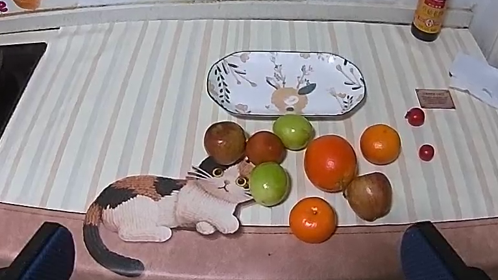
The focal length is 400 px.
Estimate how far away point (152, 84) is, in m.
0.727
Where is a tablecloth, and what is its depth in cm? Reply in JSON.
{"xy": [129, 108], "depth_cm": 69.1}
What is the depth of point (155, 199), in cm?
57.0
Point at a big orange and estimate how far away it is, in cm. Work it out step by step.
Location: (329, 162)
Edge pixels: (310, 143), (349, 182)
Apparent span = √((349 − 310)² + (182 − 143)²) = 55 px
Actual span ≈ 7.8 cm
Distance from the camera = focal length × actual span / apparent span = 400 × 7.8 / 55 = 56.7 cm
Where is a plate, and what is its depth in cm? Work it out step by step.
Location: (226, 82)
Edge pixels: (206, 86), (366, 86)
Apparent span = 366 − 206 = 160 px
Actual span ≈ 28.1 cm
Distance from the camera = focal length × actual span / apparent span = 400 × 28.1 / 160 = 70.2 cm
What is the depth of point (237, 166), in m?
0.604
